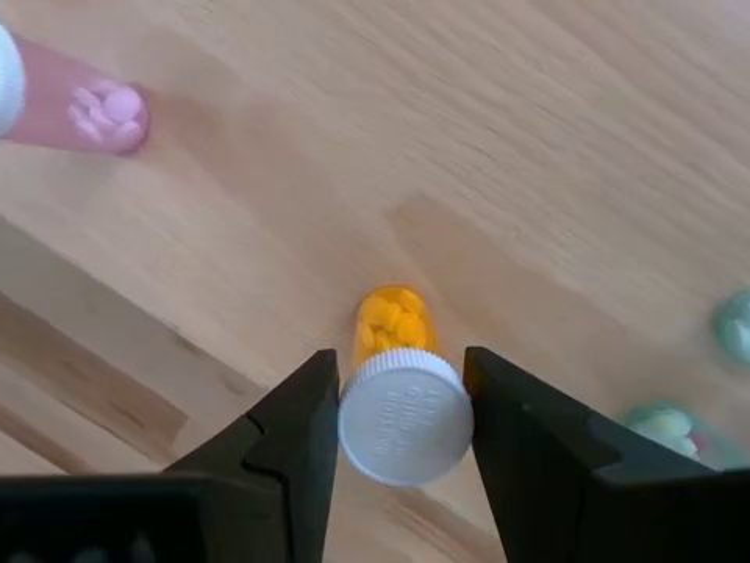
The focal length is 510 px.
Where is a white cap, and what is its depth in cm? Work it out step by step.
Location: (403, 404)
Opposite edges: (405, 349), (405, 485)
Span in the image = 485 - 349 = 136 px
Actual span ≈ 2.6 cm
Distance = focal length * actual span / span in the image = 510 * 2.6 / 136 = 9.8 cm
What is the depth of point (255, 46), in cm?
14.8
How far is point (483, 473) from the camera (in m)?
0.093
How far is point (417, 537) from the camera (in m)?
0.330
